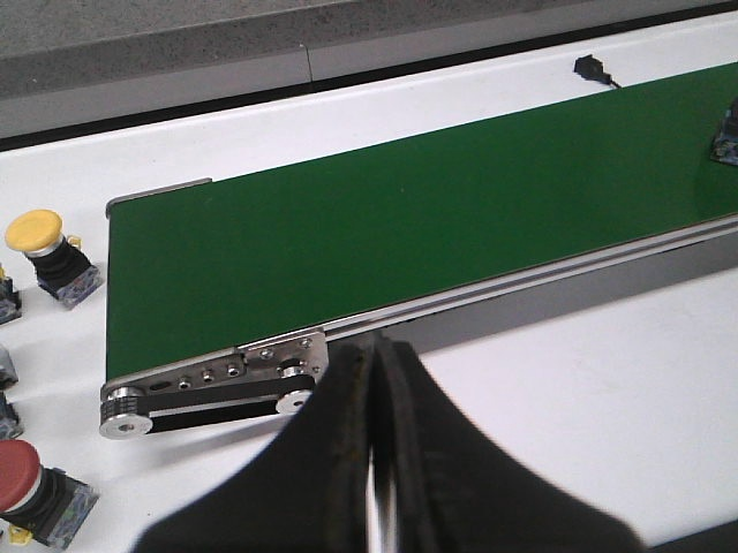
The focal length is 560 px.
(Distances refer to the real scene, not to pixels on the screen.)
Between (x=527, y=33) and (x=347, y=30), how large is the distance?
0.697 ft

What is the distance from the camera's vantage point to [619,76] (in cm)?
60.5

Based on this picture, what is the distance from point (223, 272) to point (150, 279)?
0.047m

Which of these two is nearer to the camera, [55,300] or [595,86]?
[55,300]

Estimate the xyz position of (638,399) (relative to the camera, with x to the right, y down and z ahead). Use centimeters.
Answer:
(17.7, 9.8, 37.6)

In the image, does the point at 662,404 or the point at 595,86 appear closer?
the point at 662,404

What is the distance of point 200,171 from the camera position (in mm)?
540

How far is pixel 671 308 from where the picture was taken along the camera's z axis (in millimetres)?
417

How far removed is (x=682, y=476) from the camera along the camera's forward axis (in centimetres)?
34.4

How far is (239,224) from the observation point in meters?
0.401

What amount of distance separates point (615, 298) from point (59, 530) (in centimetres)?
39.2

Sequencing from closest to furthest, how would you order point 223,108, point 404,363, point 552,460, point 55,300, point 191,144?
1. point 404,363
2. point 552,460
3. point 55,300
4. point 191,144
5. point 223,108

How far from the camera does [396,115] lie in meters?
0.582

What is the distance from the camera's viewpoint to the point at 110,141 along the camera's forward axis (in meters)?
0.575

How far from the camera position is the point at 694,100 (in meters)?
0.458

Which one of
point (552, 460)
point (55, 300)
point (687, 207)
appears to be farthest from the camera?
point (55, 300)

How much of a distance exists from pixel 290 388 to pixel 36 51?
15.67 inches

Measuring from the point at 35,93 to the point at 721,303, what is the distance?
0.617m

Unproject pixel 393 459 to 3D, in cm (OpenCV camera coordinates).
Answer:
(0.4, 3.2, 8.6)

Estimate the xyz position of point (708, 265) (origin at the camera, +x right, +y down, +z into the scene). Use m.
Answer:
(0.260, 0.011, 0.437)

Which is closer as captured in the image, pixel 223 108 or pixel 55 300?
pixel 55 300

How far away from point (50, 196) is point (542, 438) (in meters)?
0.470

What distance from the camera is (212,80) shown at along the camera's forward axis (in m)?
0.577
